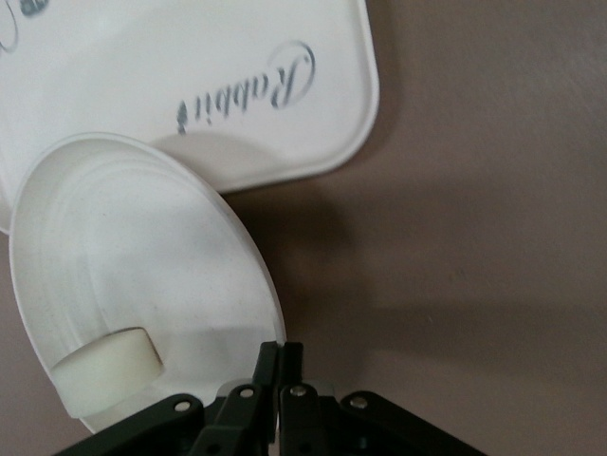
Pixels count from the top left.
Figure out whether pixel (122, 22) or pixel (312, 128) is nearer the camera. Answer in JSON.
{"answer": "pixel (312, 128)"}
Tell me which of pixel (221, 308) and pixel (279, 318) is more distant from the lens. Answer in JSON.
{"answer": "pixel (221, 308)"}
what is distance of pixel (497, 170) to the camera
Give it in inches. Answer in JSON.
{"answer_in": 6.1}
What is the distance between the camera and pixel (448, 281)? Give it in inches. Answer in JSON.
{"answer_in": 6.7}
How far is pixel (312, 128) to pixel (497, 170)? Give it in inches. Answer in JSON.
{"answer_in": 3.3}
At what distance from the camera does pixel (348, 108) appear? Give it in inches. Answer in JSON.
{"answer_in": 6.7}
